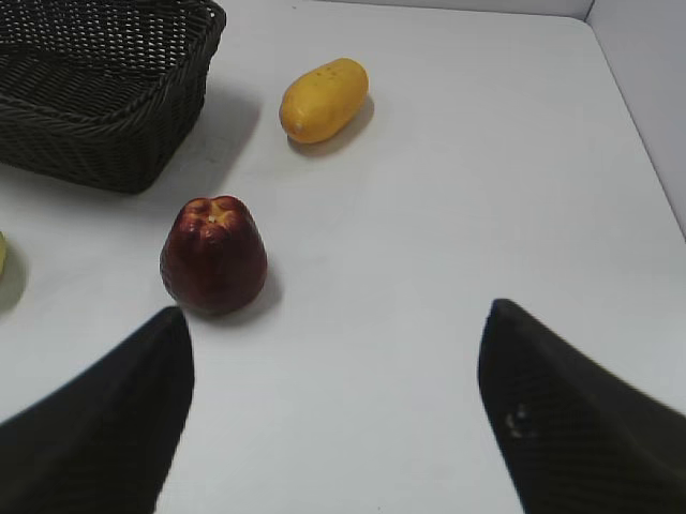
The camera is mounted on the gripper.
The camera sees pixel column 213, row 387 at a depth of 0.343 metres.
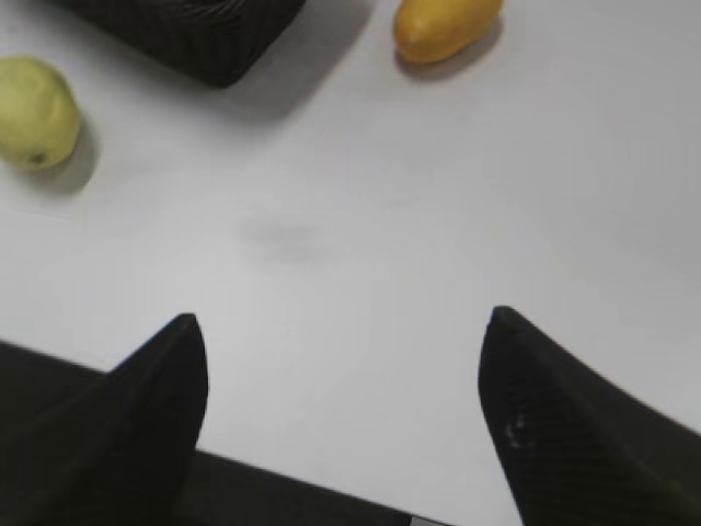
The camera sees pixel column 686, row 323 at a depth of 0.348 metres.
